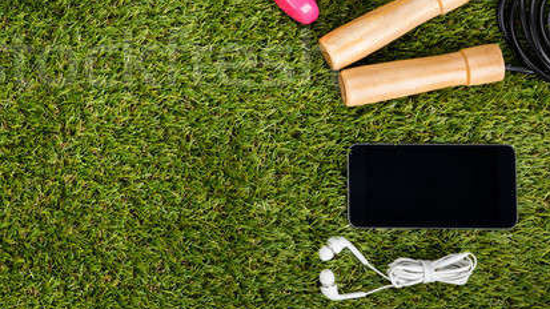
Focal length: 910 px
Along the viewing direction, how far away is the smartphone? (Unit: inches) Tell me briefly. Roughly 30.1 inches.
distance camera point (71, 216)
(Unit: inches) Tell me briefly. Depth: 31.5 inches.
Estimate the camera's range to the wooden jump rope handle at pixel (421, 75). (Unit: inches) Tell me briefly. Approximately 29.5 inches.
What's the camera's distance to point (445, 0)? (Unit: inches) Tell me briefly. Estimated at 29.3 inches.
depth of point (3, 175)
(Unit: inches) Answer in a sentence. It's 31.6 inches away.
